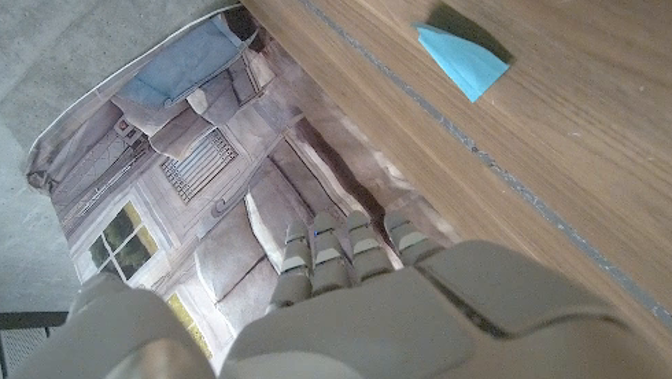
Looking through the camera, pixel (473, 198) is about 443 mm away.
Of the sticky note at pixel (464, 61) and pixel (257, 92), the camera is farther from pixel (257, 92).
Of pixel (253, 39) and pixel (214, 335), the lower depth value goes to pixel (214, 335).
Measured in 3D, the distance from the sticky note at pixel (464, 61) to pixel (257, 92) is 627 mm.
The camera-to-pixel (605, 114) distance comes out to 215 mm.
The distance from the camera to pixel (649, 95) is 188 mm.
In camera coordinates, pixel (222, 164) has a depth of 769 mm.
